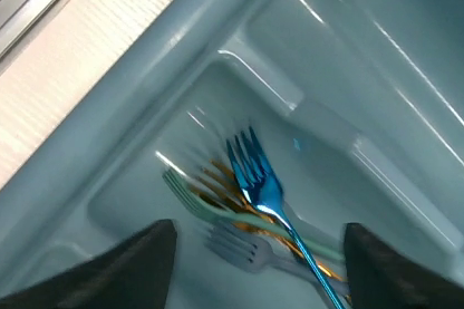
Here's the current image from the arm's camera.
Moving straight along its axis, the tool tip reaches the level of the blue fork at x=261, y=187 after 9 centimetres.
